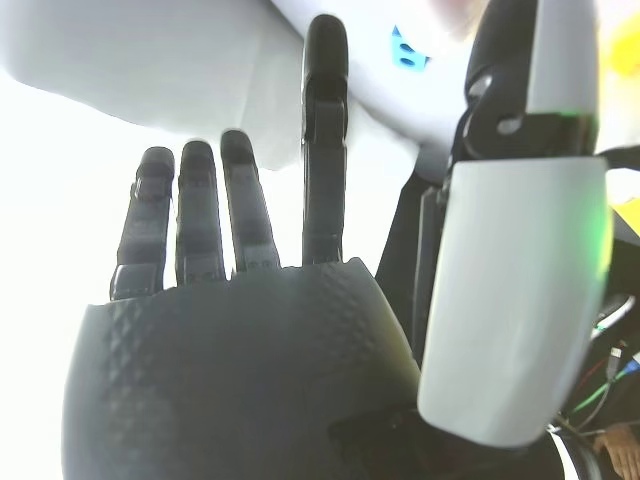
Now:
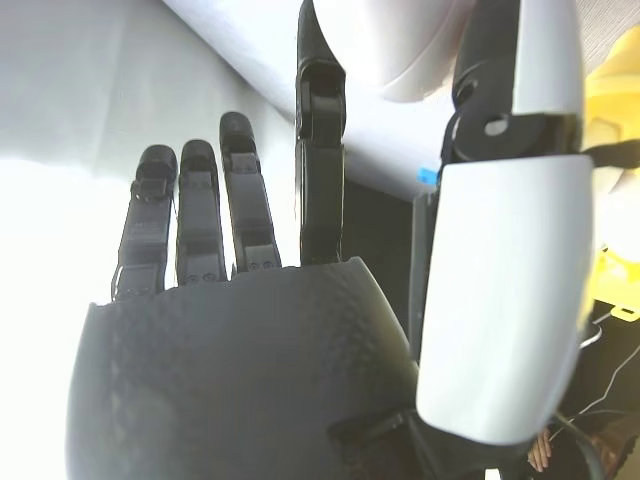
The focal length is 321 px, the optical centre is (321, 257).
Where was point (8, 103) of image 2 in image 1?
[174, 116]
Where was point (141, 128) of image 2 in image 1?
[257, 136]
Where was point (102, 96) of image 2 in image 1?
[232, 111]
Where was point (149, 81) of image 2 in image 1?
[264, 99]
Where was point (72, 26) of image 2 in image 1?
[216, 60]
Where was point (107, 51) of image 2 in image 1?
[237, 77]
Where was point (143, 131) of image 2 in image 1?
[258, 138]
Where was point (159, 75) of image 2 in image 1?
[271, 95]
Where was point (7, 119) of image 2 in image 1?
[172, 127]
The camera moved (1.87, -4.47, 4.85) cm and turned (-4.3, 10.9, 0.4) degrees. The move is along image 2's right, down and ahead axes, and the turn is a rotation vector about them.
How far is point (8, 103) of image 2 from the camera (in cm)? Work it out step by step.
Same point in image 1: (174, 116)
Lens distortion: too large to triangulate
Depth ≈ 18.6 cm
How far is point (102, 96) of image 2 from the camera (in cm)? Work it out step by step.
Same point in image 1: (232, 111)
Lens distortion: too large to triangulate
Depth ≈ 22.5 cm
